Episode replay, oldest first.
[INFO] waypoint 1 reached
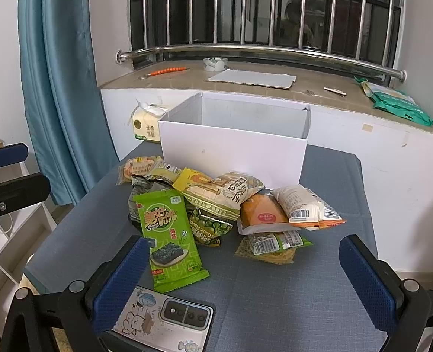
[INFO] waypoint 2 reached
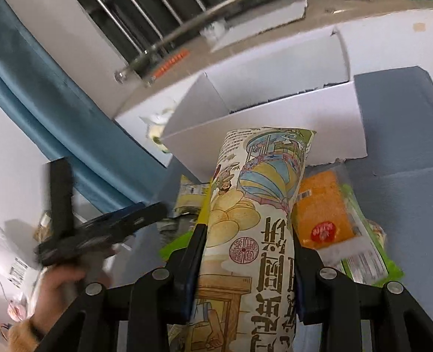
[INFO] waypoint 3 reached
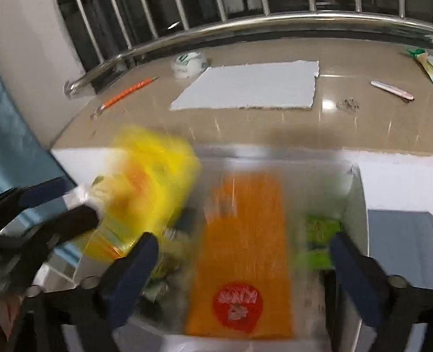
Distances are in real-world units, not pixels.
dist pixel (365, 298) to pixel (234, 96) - 37.0 centimeters
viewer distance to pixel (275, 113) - 31.6 centimeters
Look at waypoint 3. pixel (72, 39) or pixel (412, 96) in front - pixel (412, 96)
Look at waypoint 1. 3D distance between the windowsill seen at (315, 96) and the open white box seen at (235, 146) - 33.7 centimeters
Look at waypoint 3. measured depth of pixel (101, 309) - 6.2 centimeters
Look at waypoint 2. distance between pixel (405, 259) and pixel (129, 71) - 100.2 centimeters
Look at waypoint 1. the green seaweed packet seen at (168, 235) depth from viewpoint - 31.1 centimeters
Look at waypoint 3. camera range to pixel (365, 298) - 6.2 centimeters
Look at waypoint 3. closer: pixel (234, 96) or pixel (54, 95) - pixel (234, 96)
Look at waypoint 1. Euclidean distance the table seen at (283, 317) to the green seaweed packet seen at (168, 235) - 19.0 centimeters
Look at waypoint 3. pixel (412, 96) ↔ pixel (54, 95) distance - 89.5 centimeters
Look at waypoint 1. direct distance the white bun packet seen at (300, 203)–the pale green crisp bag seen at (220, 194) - 10.4 centimeters
